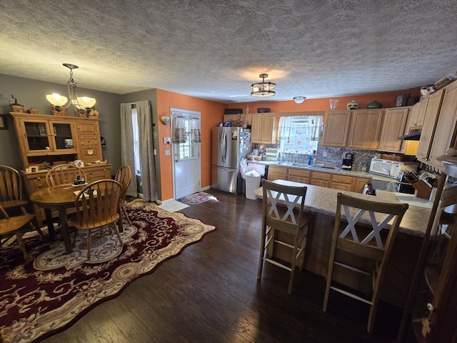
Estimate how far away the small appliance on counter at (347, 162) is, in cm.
400.0
